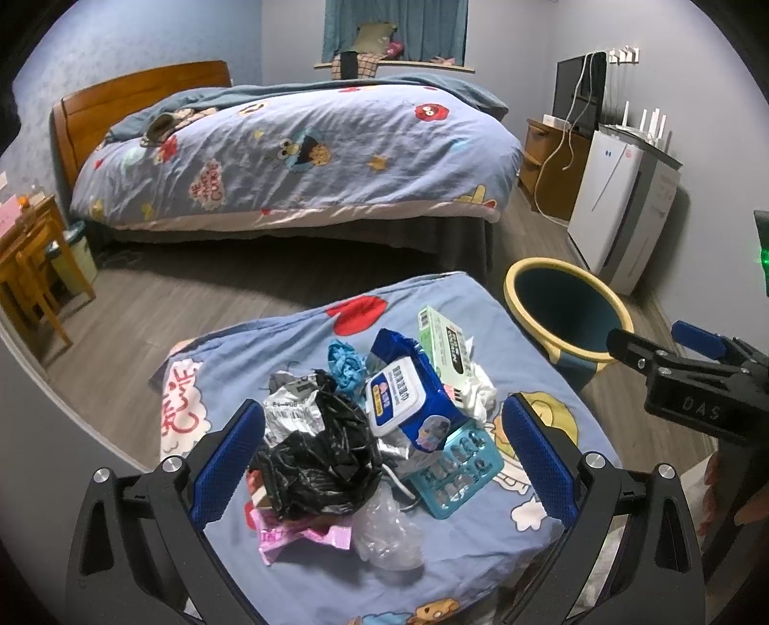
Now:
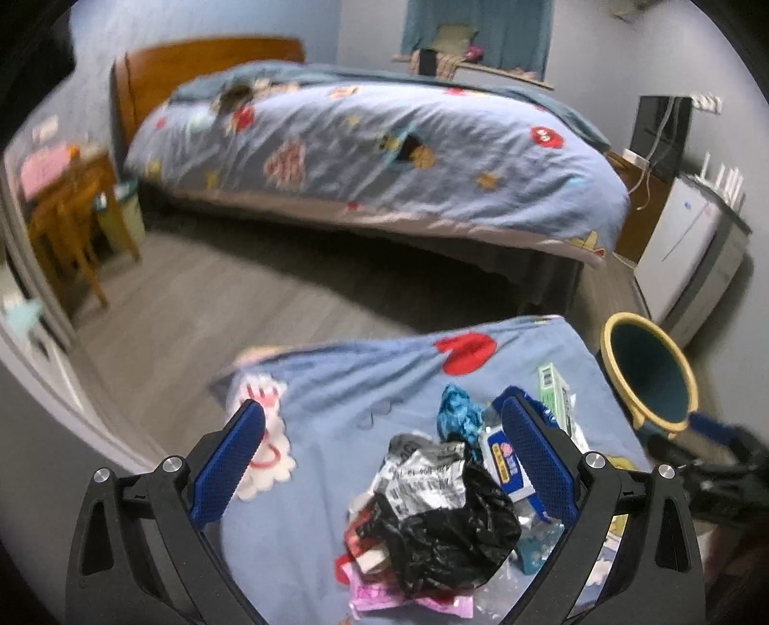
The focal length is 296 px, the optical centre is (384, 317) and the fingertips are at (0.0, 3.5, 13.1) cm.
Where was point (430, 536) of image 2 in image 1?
[296, 462]
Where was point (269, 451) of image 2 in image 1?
[189, 418]
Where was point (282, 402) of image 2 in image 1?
[197, 376]
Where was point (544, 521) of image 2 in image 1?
[421, 450]
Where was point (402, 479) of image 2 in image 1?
[267, 408]
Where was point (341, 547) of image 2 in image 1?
[247, 493]
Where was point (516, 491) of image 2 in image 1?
[387, 422]
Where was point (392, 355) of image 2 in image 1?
[287, 325]
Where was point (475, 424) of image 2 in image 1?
[356, 370]
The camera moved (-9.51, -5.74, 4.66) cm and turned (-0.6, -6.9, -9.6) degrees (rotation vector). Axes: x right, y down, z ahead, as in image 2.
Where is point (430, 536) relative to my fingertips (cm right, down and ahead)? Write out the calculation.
Match in image 1: (296, 462)
Lens distortion: too large to triangulate
Depth by eye ≈ 16.8 cm
Right of the camera ≈ 3.3 cm
Down from the camera ≈ 15.7 cm
From the fingertips = (right, down, depth) − fingertips = (3.3, 15.7, 16.8) − (0.0, 3.5, 13.1) = (3.3, 12.2, 3.7) cm
Would closing now pinch that exact spot? no
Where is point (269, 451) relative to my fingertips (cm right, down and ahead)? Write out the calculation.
Match in image 1: (189, 418)
Lens distortion: large, but it mostly cancels out here
Without the rotation = (189, 418) rotated by (0.6, 6.9, 9.6) degrees = (224, 379)
Disparity in y = 379 − 451 = -72 px
Pixels from centre = 379 − 317 = 62 px
Depth = (focal length × move down − pixels from centre × move ahead) ÷ disparity = (296 × (-5.74) − 62 × 4.66) ÷ (-72) = (-1699.04 − 288.92) ÷ (-72) = -1987.96 ÷ (-72) = 27.6 cm
Right of the camera ≈ -12.3 cm
Down from the camera ≈ 14.3 cm
From the fingertips = (right, down, depth) − fingertips = (-12.3, 14.3, 27.6) − (0.0, 3.5, 13.1) = (-12.3, 10.8, 14.5) cm
Would closing now pinch that exact spot? no
